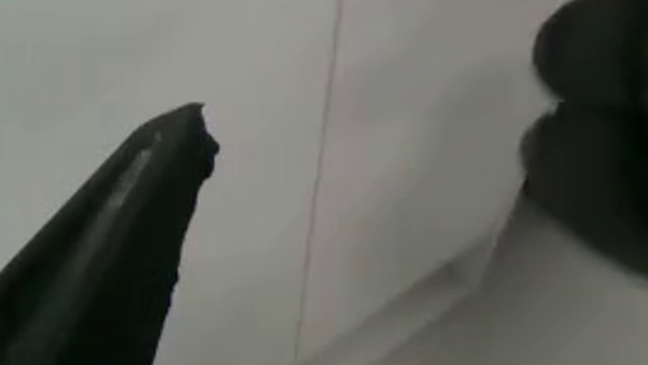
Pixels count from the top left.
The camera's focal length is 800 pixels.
What's the camera depth reading for the surface at (93, 66)? Tell me briefly.

The depth of the surface at (93, 66) is 25.7 cm.

Order the surface at (434, 93) and the surface at (235, 25) by distance to the camera: which is closest? Answer in a sentence.

Comparing how far the surface at (434, 93) and the surface at (235, 25) are from the camera, the nearer is the surface at (235, 25).

From this vantage point, how far off is the surface at (330, 173)? Answer in a sentence.

The camera sees the surface at (330, 173) at a depth of 37.5 cm.

Please tell me the depth of the surface at (359, 93) as seen from the camera. Answer in a sentence.

The photo places the surface at (359, 93) at a depth of 35.7 cm.

Find the depth of the surface at (378, 195). Answer in a sentence.

Looking through the camera, the surface at (378, 195) is about 41.8 cm away.

what depth is the surface at (152, 71) at
Answer in a sentence.

Looking through the camera, the surface at (152, 71) is about 27.3 cm away.

Distance, the surface at (152, 71) to the surface at (330, 173)? Answer in a sentence.

Between the surface at (152, 71) and the surface at (330, 173), the distance is 12.2 cm.

